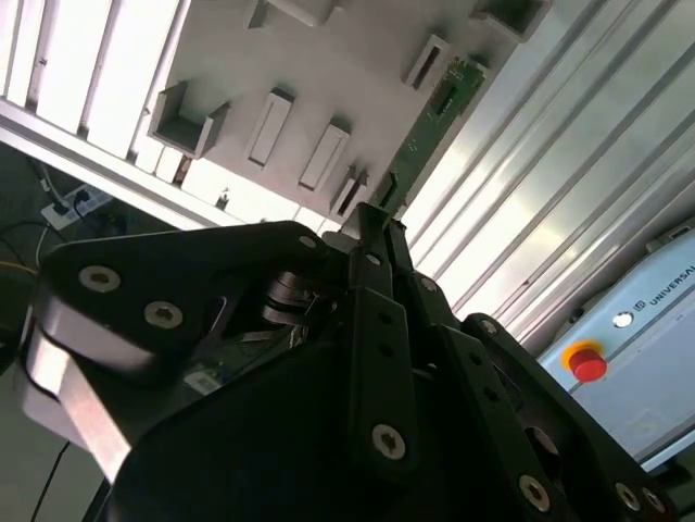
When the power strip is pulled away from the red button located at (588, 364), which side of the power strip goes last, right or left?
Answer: Right
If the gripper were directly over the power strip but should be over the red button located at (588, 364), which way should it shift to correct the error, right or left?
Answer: Right
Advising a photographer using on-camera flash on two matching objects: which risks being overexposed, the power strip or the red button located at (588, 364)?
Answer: The red button
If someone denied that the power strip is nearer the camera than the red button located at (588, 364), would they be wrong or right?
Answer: Right
